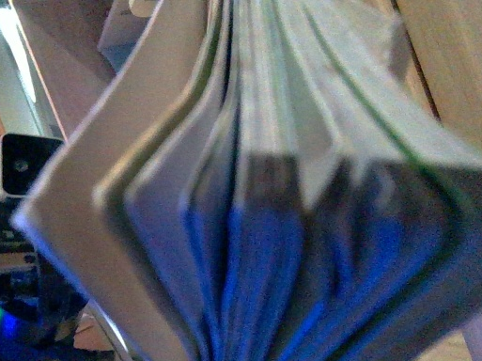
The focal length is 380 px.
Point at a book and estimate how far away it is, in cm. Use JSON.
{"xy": [274, 226], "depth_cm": 5.9}
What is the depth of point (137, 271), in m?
0.06
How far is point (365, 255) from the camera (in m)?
0.06
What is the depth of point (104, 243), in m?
0.06
